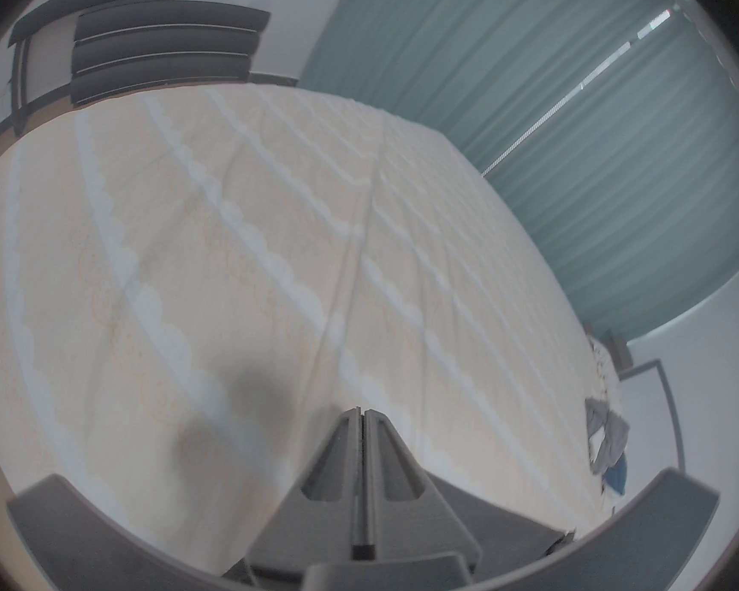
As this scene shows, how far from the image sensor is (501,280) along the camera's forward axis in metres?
0.370

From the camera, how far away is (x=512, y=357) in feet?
0.894

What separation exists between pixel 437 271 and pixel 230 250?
8.06 inches

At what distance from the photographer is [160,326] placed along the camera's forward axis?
0.083 meters

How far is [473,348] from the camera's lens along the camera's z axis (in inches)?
8.80

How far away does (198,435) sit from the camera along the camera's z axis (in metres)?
0.073

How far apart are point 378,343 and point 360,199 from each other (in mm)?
154

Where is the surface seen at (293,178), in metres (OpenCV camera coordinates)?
(-0.070, -0.111, 0.188)

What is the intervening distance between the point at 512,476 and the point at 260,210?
1.174ft

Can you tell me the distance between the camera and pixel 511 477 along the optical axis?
17.3 cm

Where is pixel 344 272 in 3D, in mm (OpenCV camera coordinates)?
(-19, -17, 167)

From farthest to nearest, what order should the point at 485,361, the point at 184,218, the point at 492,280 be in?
the point at 492,280 > the point at 485,361 > the point at 184,218

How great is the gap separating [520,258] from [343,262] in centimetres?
61.3

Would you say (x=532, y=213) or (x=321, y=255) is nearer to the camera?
(x=321, y=255)

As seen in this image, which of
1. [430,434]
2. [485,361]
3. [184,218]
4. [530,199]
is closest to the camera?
[184,218]

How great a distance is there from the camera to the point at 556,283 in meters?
0.927

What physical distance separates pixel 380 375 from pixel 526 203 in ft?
5.055

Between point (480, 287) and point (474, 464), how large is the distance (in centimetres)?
22.5

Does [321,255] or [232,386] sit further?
[321,255]

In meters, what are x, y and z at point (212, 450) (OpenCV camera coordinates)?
(-0.071, 0.071, 0.073)

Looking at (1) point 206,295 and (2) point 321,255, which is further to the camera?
(2) point 321,255

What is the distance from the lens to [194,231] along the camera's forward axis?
11.4cm

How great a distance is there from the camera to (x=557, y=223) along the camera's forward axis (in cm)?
110.9
